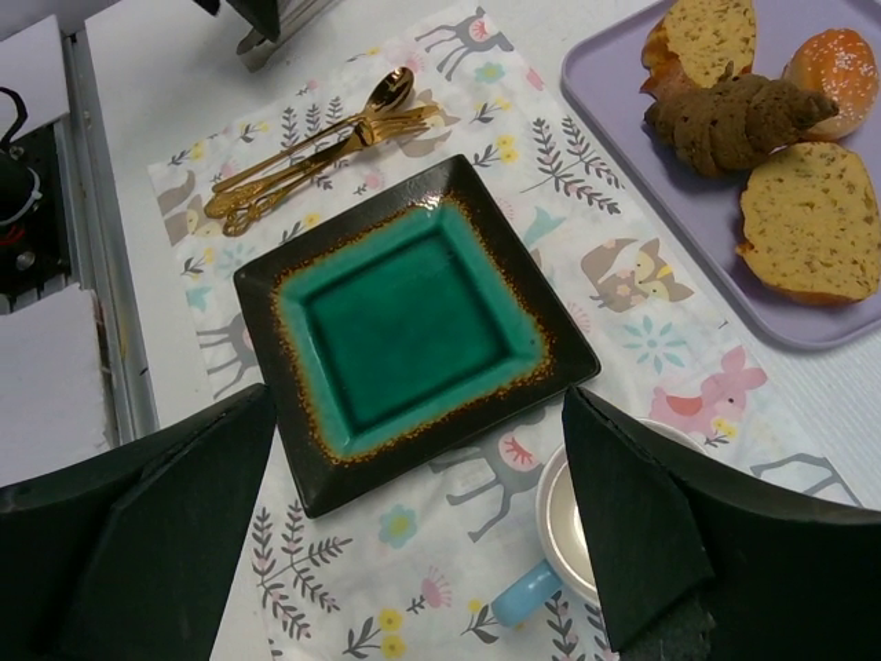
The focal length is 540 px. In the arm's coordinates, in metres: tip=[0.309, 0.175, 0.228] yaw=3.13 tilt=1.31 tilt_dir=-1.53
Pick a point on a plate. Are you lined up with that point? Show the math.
Plate: pixel (408, 327)
Where the gripper would land, going straight down: (496, 499)
Gap right in the picture ~ -0.057 m
Gap up in the picture ~ 0.120 m
Picture right, in the arm's axes = (cos(yaw), sin(yaw)) = (cos(3.13), sin(3.13)) = (-1.000, 0.012)
Picture up, in the arm's axes = (-sin(yaw), cos(yaw)) = (-0.012, -1.000)
Move = gap right * picture right + gap up * picture up = -0.057 * (-1.000, 0.012) + 0.120 * (-0.012, -1.000) = (0.056, -0.121) m
Target = tip + move = (0.309, 0.175) + (0.056, -0.121) = (0.365, 0.054) m
Length of the move = sqrt(0.056**2 + (-0.121)**2) = 0.133 m
Lined up (within 0.02 m)? 0.133 >= 0.02, so no
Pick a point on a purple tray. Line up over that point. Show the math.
Purple tray: pixel (603, 75)
Where the gripper would land, going straight down: (496, 499)
Gap right in the picture ~ 0.103 m
Gap up in the picture ~ 0.332 m
Picture right, in the arm's axes = (cos(yaw), sin(yaw)) = (cos(3.13), sin(3.13)) = (-1.000, 0.012)
Picture up, in the arm's axes = (-sin(yaw), cos(yaw)) = (-0.012, -1.000)
Move = gap right * picture right + gap up * picture up = 0.103 * (-1.000, 0.012) + 0.332 * (-0.012, -1.000) = (-0.107, -0.331) m
Target = tip + move = (0.309, 0.175) + (-0.107, -0.331) = (0.202, -0.156) m
Length of the move = sqrt((-0.107)**2 + (-0.331)**2) = 0.348 m
Lined up to begin with (within 0.02 m)? 0.348 >= 0.02, so no
